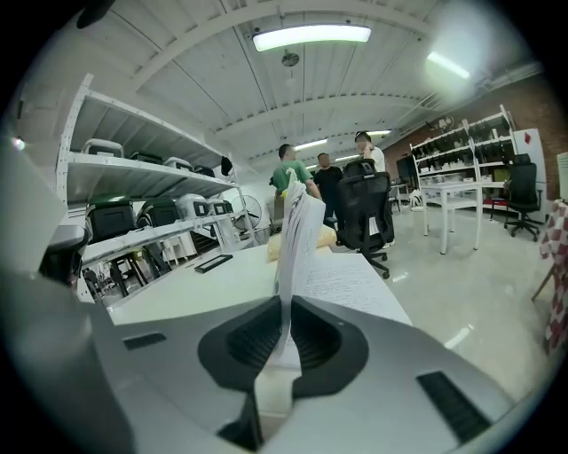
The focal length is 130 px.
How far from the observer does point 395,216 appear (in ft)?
9.550

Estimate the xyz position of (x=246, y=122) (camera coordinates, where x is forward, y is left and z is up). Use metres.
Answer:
(2.221, 0.807, 2.166)

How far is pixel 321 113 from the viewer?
2436mm

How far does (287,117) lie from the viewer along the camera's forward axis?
7.524 feet

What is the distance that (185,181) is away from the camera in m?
1.016

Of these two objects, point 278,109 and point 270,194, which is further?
point 270,194

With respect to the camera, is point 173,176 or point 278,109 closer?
point 173,176

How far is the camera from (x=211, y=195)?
1921mm

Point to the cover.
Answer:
(296, 230)

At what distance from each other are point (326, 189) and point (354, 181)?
1257mm

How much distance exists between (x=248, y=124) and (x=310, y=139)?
2.260m

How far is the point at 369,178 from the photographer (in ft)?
3.050

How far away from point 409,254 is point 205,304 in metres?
2.032

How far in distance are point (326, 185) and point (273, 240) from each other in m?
1.988

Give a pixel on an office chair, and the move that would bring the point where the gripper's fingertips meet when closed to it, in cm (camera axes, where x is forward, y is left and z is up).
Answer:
[366, 213], offset (93.9, -69.6, 19.9)

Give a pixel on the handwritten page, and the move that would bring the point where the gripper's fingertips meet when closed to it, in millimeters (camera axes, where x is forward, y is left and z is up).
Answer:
[351, 288], offset (93, -114, -44)

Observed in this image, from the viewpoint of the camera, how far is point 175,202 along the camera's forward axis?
38.40 inches

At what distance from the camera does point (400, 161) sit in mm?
3524

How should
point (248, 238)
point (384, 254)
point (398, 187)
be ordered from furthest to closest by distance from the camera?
point (398, 187), point (248, 238), point (384, 254)

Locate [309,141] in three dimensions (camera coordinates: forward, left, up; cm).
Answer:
(386.6, -74.1, 288.9)
